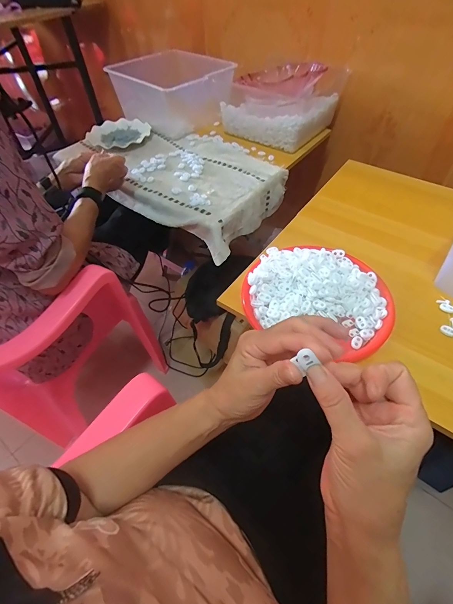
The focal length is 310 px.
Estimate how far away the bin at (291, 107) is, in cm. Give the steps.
Endpoints: (219, 106), (337, 106)
Physical span: about 35.3 cm
Span in the image = 337 - 219 = 118 px
Depth = focal length * physical span / span in the image = 310 * 35.3 / 118 = 92.7 cm
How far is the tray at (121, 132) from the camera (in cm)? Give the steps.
Endpoints: (85, 136), (151, 131)
Physical span: about 20.0 cm
Span in the image = sqrt((151 - 85)^2 + (136 - 131)^2) = 66 px
Depth = focal length * physical span / span in the image = 310 * 20.0 / 66 = 93.9 cm
